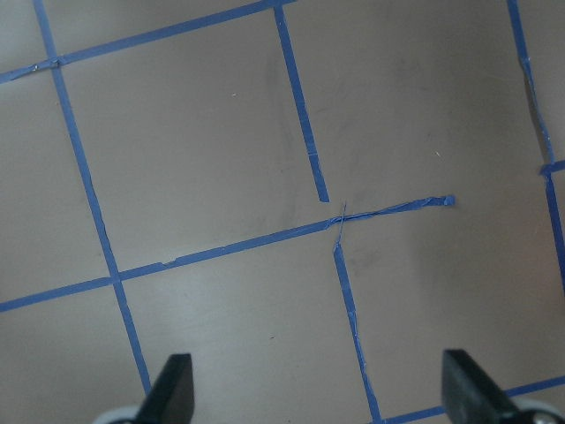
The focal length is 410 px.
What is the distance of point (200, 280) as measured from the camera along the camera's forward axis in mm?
457

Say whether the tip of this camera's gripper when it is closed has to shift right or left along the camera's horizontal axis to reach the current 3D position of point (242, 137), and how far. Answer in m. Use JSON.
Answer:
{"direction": "left", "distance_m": 0.057}

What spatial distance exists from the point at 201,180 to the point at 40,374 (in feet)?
0.971

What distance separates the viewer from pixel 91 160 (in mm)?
443

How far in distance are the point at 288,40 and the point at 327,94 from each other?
0.069 metres

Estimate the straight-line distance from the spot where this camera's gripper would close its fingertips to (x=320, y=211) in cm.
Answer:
29.4

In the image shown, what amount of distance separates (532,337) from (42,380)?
0.562 meters

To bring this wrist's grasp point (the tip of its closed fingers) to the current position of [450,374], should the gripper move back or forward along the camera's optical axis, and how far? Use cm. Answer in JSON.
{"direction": "back", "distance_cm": 2.4}

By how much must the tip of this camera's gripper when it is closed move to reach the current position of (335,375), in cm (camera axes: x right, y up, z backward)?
(4.6, -12.9, -30.7)

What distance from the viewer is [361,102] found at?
1.424 ft

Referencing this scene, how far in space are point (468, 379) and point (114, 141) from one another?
0.416 m

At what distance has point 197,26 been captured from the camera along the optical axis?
0.427 m

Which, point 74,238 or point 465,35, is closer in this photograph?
point 465,35

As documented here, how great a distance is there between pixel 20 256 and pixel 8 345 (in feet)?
0.353

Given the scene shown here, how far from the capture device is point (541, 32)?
16.68 inches

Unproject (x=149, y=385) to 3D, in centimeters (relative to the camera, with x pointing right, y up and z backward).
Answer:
(-15.5, -20.0, -47.3)

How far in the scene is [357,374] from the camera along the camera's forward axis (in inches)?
18.37

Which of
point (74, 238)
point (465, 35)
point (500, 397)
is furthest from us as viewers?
point (74, 238)

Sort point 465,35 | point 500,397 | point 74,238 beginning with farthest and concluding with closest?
point 74,238 > point 465,35 > point 500,397

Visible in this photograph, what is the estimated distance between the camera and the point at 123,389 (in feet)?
1.553

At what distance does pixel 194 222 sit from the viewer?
450mm

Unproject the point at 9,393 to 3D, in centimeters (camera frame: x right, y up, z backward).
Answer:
(-32.1, -21.2, -47.6)

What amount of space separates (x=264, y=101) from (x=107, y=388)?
1.220 ft

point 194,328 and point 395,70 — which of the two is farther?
point 194,328

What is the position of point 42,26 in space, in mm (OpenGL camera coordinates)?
(-253, 195, -427)

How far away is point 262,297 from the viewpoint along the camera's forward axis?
459 millimetres
